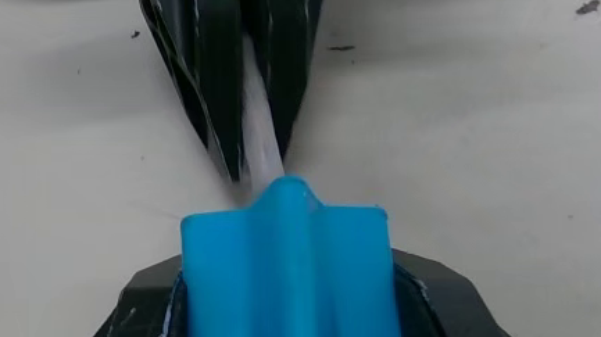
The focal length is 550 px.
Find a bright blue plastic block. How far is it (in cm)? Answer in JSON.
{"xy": [294, 334], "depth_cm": 6.9}
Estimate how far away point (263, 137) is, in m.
0.102
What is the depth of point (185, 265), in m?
0.082
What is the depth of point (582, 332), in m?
0.096
